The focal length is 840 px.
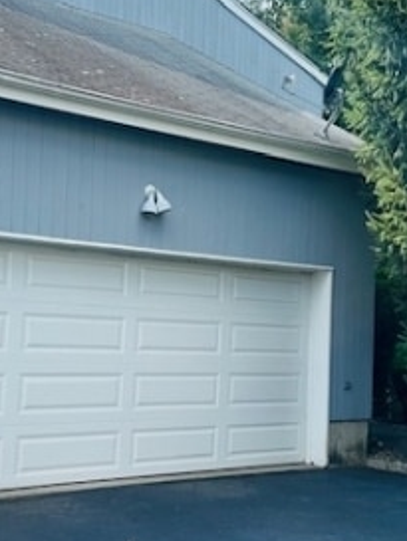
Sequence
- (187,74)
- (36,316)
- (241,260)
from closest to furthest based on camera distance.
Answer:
1. (36,316)
2. (241,260)
3. (187,74)

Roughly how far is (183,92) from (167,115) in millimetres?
1508

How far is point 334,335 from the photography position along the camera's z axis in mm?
9167

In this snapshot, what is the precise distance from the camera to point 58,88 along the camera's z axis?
6852 mm

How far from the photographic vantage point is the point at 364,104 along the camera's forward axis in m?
8.31

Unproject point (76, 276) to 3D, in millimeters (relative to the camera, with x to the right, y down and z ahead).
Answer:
(-1130, 54, 7382)

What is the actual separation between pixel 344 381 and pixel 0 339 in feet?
13.3

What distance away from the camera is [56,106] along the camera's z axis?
22.7 feet

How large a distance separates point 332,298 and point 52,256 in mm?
3355

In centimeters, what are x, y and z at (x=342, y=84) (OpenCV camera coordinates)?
(147, -197, 906)

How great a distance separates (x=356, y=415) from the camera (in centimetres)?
937

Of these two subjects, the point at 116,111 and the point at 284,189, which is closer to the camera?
the point at 116,111

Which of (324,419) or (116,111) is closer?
(116,111)

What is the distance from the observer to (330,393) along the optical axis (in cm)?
909

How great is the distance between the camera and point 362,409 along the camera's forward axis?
31.0 ft

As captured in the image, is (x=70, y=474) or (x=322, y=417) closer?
(x=70, y=474)

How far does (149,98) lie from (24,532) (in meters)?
4.13

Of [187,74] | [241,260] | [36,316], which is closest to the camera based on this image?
[36,316]

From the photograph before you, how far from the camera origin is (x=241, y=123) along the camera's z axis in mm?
8347

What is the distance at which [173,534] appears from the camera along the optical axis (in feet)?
19.4

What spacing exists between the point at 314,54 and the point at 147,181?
551 inches

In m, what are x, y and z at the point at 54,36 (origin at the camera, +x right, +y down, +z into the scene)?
(-1.61, -2.52, 9.05)

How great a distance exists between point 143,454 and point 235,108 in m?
3.92
